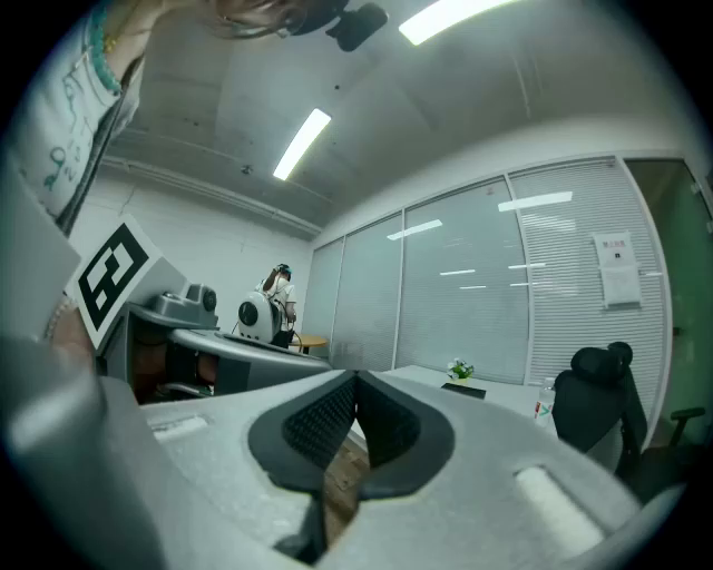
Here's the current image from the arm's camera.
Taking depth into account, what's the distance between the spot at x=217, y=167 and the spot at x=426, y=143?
12.2 ft
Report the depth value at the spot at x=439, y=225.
4.9 ft
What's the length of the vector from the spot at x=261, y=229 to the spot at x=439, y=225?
10.6 ft
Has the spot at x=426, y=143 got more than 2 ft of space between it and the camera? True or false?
True
